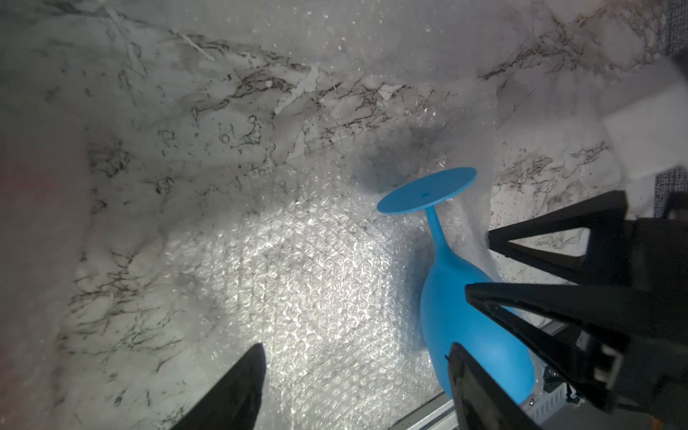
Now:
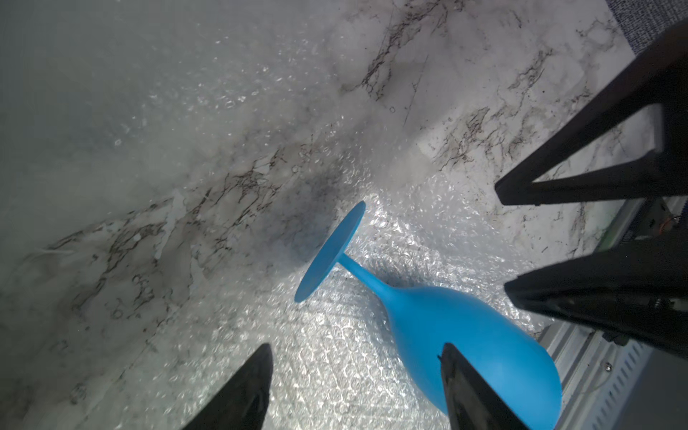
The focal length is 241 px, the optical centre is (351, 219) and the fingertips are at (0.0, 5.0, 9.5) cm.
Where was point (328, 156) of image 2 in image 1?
[434, 118]
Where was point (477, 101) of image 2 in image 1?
[548, 149]
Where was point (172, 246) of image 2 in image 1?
[291, 110]
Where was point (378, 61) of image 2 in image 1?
[502, 68]
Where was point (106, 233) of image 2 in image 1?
[246, 63]
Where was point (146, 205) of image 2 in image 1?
[287, 60]
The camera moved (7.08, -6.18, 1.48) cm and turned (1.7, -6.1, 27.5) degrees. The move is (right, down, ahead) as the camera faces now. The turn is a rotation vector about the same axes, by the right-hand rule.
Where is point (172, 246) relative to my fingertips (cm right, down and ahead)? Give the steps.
Match in image 1: (291, 110)
Lens distortion: small
Without the rotation = (291, 110) rotated by (-1.7, 6.1, -27.5) degrees = (277, 154)
Parallax in x = 277 - 172 = 105 px
Pixels from centre = 277 - 351 = -74 px
Depth = (focal length · move right - pixels from centre · move ahead) / parallax = (241 · 7.08 - (-74) · 1.48) / 105 = (1706.28 - (-109.52)) / 105 = 1815.8 / 105 = 17.3 cm
Right of the camera ≈ -13.0 cm
Down from the camera ≈ 1.8 cm
Offset = (right, down, depth) - fingertips = (-13.0, 1.8, 17.3) - (0.0, 5.0, 9.5) = (-13.0, -3.2, 7.8) cm
Is that point where the fingertips would close? no
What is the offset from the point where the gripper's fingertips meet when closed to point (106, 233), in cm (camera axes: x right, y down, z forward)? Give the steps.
Match in image 1: (246, 63)
Lens distortion: small
Without the rotation = (246, 63) rotated by (-1.7, 6.1, -27.5) degrees = (222, 136)
Parallax in x = 222 - 106 = 116 px
Pixels from centre = 222 - 351 = -129 px
Depth = (focal length · move right - pixels from centre · move ahead) / parallax = (241 · 7.08 - (-129) · 1.48) / 116 = (1706.28 - (-190.92)) / 116 = 1897.2 / 116 = 16.4 cm
Right of the camera = (x - centre x) · depth / focal length = (106 - 351) · 16.4 / 241 = -16.7 cm
Down from the camera = (y - centre y) · depth / focal length = (233 - 219) · 16.4 / 241 = 1.0 cm
Offset = (right, down, depth) - fingertips = (-16.7, 1.0, 16.4) - (0.0, 5.0, 9.5) = (-16.7, -4.0, 6.9) cm
Is that point where the fingertips would close? no
